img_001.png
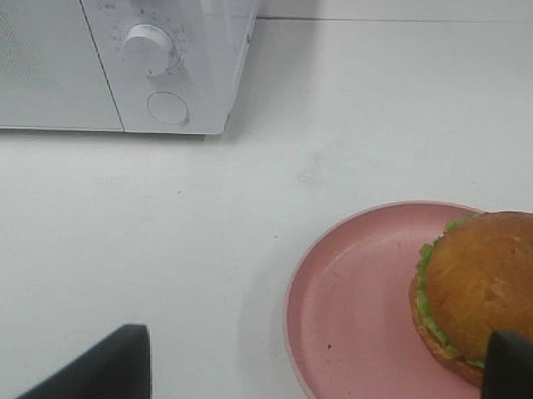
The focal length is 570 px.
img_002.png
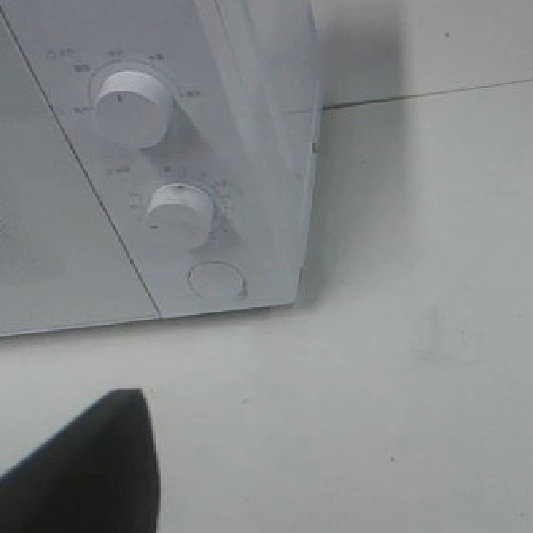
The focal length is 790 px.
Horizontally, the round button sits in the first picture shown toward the left.
